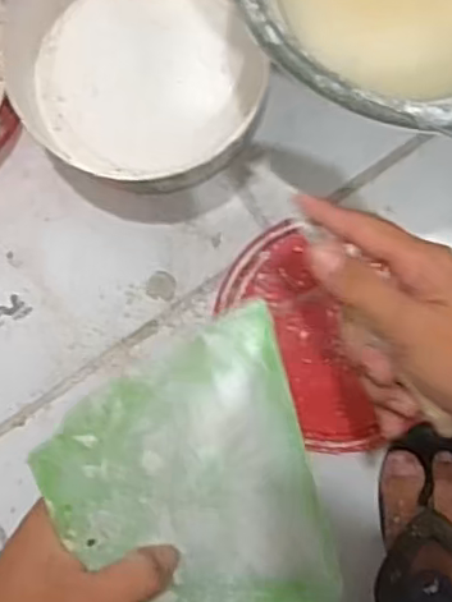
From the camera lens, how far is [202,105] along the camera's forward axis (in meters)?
0.558

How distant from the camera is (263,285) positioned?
0.560 meters

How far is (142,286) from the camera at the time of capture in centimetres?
57.1

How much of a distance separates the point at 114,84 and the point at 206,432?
30.5 centimetres

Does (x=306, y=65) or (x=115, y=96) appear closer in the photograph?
(x=306, y=65)

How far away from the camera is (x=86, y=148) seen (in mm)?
562

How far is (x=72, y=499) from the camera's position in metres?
0.351

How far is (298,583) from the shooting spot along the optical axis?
1.291 feet

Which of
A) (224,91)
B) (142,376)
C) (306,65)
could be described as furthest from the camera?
(224,91)

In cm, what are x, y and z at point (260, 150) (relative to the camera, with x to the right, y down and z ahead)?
(2.6, -11.3, 56.9)

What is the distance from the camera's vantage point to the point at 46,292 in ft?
1.897

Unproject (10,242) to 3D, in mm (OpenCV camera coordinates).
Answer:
(-163, -44, 578)

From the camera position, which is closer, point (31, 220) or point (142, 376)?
point (142, 376)

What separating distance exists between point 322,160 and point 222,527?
297mm

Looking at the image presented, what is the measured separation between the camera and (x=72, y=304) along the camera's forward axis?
578 mm

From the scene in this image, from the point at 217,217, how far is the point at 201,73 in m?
0.105

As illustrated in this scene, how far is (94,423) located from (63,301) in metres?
0.246

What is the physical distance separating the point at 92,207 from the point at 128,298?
7.3 centimetres

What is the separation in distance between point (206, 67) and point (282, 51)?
0.177m

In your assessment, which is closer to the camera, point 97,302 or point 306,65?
point 306,65

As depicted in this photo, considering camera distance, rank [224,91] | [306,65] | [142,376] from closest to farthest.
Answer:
1. [142,376]
2. [306,65]
3. [224,91]

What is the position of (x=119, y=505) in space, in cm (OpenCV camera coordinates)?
(-5.1, 9.8, 35.9)

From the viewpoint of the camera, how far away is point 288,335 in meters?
0.562
